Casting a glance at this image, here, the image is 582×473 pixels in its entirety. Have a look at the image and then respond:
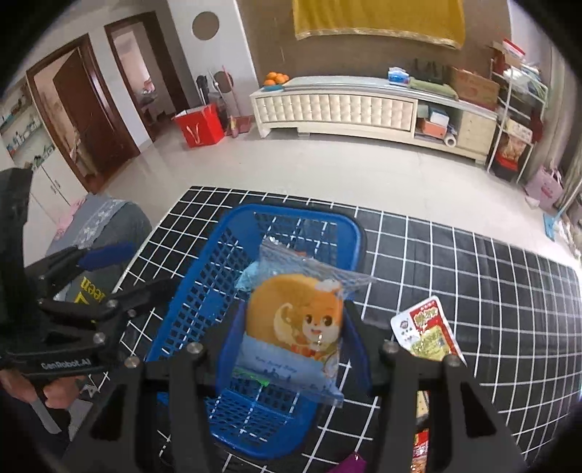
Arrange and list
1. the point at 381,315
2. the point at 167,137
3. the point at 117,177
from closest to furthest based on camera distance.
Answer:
the point at 381,315
the point at 117,177
the point at 167,137

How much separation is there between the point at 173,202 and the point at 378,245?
142.1 cm

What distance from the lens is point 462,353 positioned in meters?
0.230

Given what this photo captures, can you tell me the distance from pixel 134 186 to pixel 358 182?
6.522 ft

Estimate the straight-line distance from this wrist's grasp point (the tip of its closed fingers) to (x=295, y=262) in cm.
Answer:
2.8

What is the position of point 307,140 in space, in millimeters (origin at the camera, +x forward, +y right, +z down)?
(1490, 106, -777)

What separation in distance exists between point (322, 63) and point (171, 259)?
1.717 meters

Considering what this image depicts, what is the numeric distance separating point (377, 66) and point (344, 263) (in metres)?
1.661

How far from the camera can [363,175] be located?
1161 millimetres

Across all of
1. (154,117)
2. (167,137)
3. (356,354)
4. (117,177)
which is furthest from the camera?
(154,117)

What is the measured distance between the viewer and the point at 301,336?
98 mm

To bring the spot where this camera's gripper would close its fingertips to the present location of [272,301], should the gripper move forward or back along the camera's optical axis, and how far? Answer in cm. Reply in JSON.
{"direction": "back", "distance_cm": 1.9}

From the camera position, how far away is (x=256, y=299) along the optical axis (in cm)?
11.4

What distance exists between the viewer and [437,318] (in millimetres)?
263

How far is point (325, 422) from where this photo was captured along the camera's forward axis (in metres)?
0.222

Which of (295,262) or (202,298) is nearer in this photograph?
(295,262)

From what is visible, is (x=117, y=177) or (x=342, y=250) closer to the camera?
(x=342, y=250)

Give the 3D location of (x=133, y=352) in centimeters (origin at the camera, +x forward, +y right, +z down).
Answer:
(31.0, -30.4, 20.1)

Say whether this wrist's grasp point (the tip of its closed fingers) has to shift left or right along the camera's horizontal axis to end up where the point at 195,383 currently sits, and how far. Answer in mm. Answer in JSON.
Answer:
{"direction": "left", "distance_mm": 32}

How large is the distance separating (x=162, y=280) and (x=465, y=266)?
43.3 centimetres

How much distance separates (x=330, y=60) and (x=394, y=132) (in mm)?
751

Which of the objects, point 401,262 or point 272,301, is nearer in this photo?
point 272,301

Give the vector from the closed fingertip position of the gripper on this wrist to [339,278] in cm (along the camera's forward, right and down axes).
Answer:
(0.0, 2.7, -1.8)

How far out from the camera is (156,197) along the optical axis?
57.79 inches

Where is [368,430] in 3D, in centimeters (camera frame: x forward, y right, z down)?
(20.2, 9.8, 23.7)

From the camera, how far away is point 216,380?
0.061 meters

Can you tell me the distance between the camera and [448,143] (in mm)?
1102
